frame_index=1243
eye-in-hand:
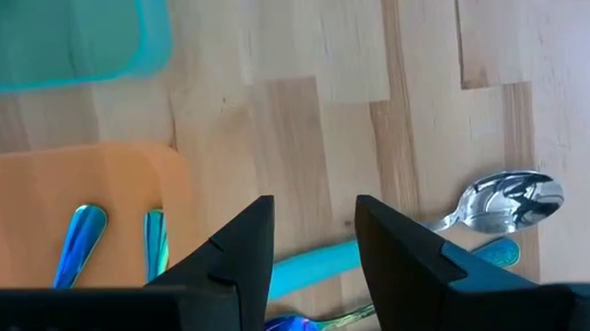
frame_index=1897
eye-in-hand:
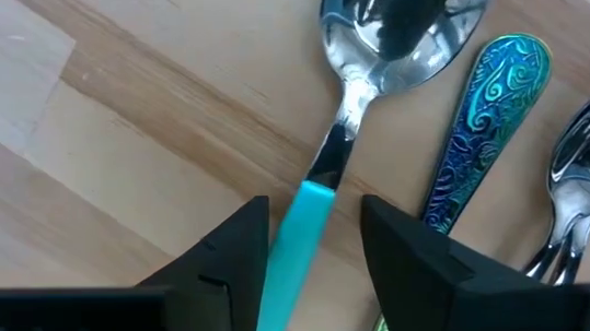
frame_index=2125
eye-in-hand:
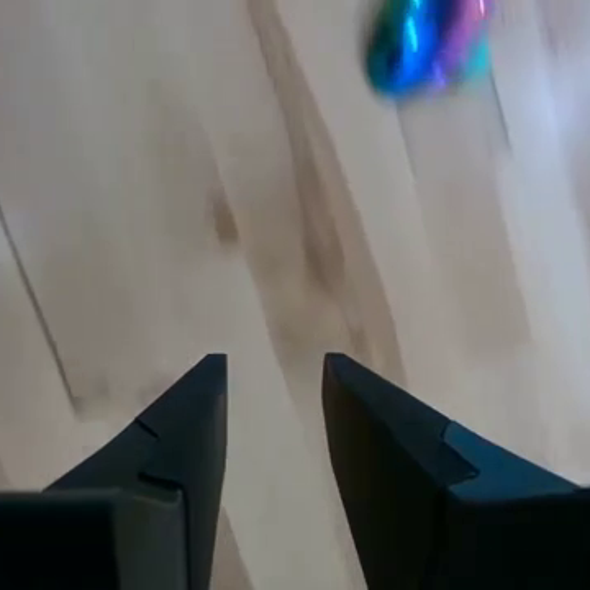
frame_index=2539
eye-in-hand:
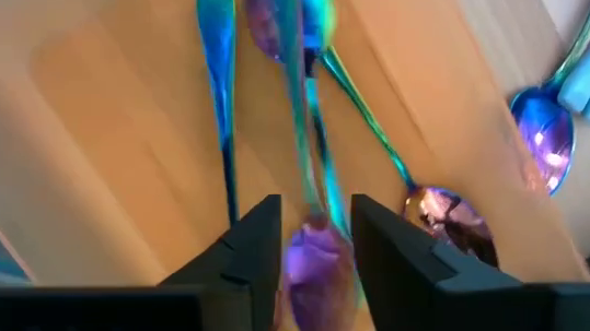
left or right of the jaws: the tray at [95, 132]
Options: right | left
left
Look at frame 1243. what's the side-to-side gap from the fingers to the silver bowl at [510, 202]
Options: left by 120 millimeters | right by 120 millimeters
right by 120 millimeters
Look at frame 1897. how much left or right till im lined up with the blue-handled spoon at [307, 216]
left by 6 millimeters
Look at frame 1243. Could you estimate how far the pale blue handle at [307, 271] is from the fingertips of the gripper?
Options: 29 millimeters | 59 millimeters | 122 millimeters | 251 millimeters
122 millimeters
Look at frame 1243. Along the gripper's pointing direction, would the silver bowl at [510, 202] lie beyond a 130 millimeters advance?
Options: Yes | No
No
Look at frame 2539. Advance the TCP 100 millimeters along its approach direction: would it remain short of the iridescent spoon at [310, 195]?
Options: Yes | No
No
